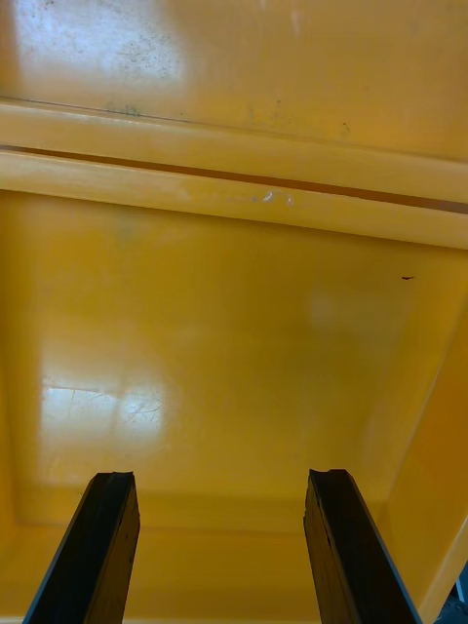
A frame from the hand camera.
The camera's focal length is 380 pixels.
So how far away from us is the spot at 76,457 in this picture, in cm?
28.5 centimetres

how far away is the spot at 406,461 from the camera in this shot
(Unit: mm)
298 millimetres

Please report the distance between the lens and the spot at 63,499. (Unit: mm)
300 millimetres

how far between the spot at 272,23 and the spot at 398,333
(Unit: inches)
7.8 inches

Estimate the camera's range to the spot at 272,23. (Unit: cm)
18.9 centimetres

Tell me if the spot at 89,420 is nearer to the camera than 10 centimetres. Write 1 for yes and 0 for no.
0

